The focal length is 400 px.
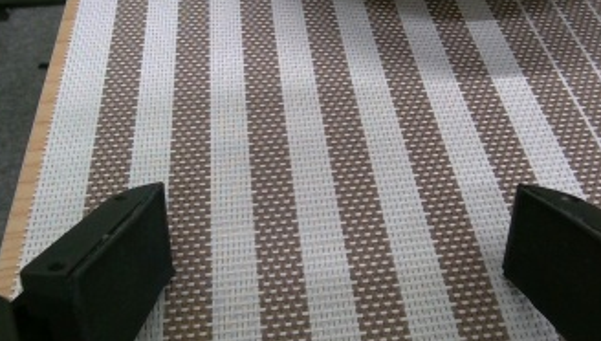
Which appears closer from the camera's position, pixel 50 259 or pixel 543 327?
pixel 50 259

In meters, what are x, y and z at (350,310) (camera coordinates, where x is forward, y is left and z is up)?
(0.093, -0.012, -0.033)

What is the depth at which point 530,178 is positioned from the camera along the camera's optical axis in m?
0.11

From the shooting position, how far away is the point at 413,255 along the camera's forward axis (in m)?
0.10

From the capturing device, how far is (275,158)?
0.372ft

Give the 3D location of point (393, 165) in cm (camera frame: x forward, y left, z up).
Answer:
(11.2, -2.6, 0.1)

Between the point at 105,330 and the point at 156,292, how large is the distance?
0.02 meters

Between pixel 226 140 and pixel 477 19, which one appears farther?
pixel 477 19

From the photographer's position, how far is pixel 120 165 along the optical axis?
112 millimetres

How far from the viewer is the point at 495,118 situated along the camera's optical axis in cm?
12.0

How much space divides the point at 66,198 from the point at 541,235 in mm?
115

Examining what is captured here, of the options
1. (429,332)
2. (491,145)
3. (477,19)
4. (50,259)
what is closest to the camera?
(50,259)

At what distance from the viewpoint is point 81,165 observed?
0.11 metres

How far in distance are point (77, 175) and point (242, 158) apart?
0.05 m

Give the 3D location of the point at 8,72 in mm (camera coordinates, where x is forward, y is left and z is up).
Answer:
(1004, 741, 249)

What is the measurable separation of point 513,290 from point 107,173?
11.1 cm

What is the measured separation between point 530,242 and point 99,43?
14.2 centimetres

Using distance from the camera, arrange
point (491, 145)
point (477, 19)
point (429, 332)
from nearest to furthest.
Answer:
point (429, 332) < point (491, 145) < point (477, 19)

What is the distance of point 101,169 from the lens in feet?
0.37

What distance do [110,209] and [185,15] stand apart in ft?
0.30

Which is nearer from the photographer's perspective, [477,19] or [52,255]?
[52,255]

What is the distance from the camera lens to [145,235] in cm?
7.7

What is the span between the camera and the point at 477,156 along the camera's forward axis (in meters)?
0.11
